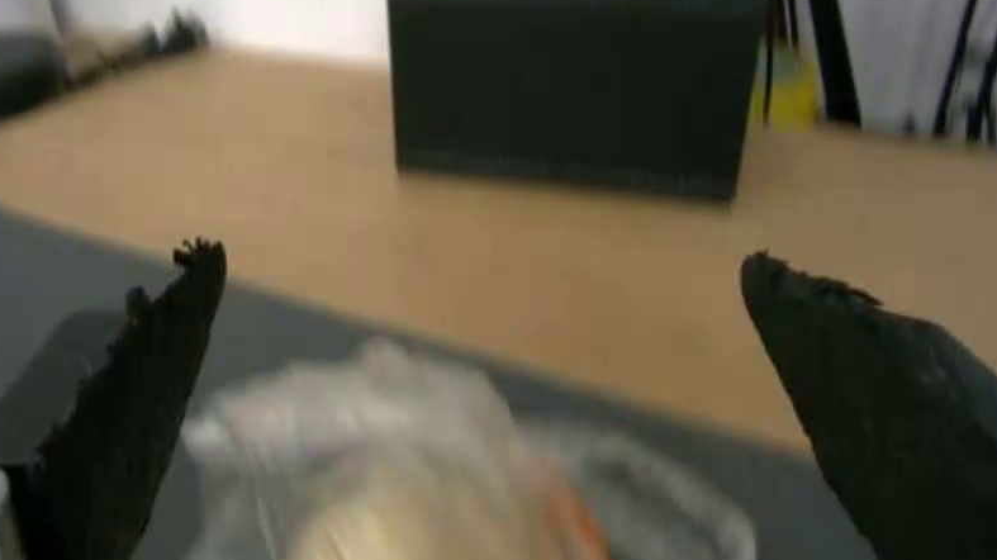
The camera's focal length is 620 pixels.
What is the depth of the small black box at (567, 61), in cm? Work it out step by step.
Real size ≈ 19.1 cm
Opposite edges: (390, 49), (754, 74)
Size in the image = √((754 - 390)² + (74 - 49)²) = 365 px
Distance from the camera = focal length · real size / size in the image = 620 · 19.1 / 365 = 32.4 cm
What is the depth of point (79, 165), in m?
0.39
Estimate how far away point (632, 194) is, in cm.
33.3
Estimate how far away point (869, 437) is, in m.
0.09
